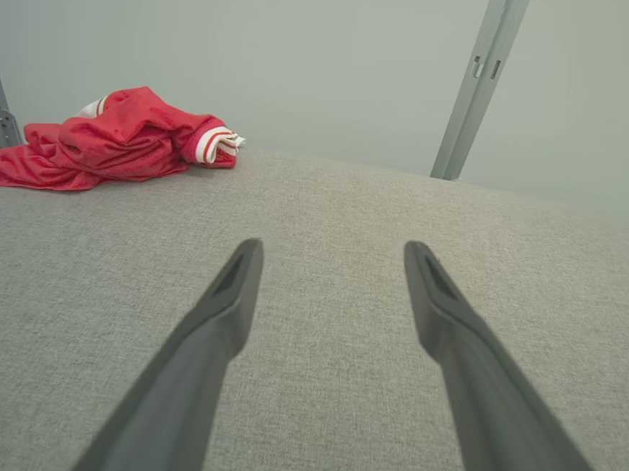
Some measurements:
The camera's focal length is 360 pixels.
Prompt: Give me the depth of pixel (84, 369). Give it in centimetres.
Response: 19.2 centimeters

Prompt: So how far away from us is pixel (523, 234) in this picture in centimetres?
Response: 36.7 centimeters

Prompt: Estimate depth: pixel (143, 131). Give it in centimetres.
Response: 32.0 centimeters

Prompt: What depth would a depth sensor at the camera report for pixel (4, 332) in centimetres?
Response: 20.1 centimeters

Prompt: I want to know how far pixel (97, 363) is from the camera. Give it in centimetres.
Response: 19.5 centimeters

